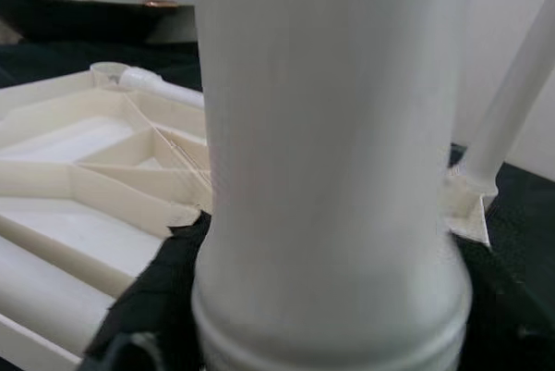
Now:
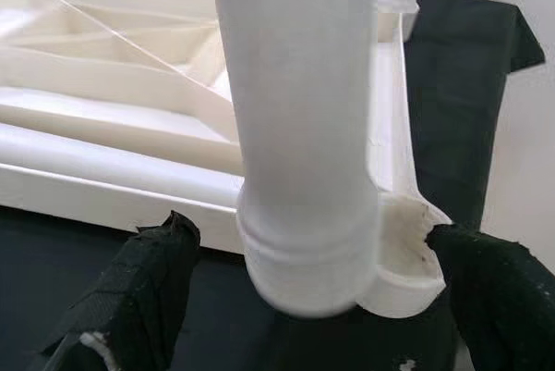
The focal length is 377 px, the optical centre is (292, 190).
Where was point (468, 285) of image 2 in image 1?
on the gripper
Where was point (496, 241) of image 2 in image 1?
on the gripper
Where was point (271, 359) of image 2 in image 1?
out of view
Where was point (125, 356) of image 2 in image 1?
on the gripper
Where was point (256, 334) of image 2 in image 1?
out of view
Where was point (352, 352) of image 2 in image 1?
out of view
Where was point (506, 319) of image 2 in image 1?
on the gripper
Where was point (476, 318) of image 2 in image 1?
on the gripper
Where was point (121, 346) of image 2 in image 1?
on the gripper
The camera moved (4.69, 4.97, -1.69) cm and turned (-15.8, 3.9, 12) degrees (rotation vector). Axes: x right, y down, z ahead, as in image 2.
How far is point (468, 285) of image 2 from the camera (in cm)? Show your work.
Match in image 1: it moves with the camera, so can't triangulate
Depth ~ 8.5 cm
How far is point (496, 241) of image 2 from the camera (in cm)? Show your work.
Match in image 1: it moves with the camera, so can't triangulate
Depth ~ 8.0 cm
